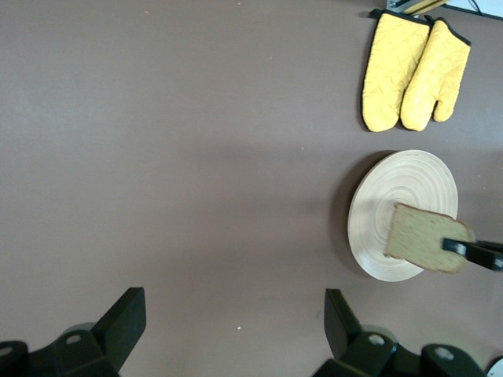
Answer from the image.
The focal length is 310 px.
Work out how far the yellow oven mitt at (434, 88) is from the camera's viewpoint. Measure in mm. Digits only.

654

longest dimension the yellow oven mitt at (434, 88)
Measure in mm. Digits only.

213

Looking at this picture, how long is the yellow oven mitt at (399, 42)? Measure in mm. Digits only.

232

